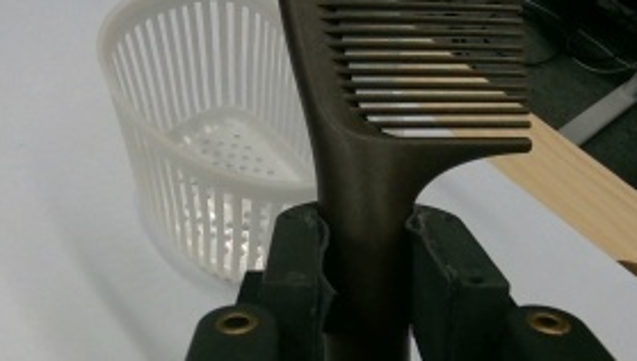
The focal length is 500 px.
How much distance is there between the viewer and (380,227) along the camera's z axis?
3.65 inches

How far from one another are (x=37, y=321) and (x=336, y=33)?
20.6 cm

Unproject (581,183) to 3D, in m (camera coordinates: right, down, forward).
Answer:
(0.190, 0.003, 0.357)

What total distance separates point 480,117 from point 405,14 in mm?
25

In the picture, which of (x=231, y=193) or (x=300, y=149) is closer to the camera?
(x=231, y=193)

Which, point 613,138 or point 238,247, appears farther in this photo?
point 613,138

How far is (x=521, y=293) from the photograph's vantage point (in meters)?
0.268

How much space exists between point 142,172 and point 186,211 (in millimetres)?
28

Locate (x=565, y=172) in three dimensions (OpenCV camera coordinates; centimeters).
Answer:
(18.1, -0.6, 36.2)

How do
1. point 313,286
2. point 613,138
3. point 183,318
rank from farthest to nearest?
point 613,138 → point 183,318 → point 313,286

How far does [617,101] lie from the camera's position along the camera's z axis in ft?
4.639

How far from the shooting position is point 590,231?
0.330 m

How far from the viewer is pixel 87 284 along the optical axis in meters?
0.239

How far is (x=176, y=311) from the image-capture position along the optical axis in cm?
23.6

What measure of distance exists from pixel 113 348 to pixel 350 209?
0.580 feet

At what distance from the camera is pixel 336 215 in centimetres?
9.5

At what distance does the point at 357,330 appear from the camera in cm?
9.1

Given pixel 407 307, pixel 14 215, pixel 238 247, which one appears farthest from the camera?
pixel 14 215

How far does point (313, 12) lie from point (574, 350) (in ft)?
0.242

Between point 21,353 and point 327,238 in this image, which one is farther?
point 21,353

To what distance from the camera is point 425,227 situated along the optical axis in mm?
91

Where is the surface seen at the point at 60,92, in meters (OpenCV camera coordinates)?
(-0.162, -0.055, 0.316)

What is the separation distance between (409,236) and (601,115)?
1499mm
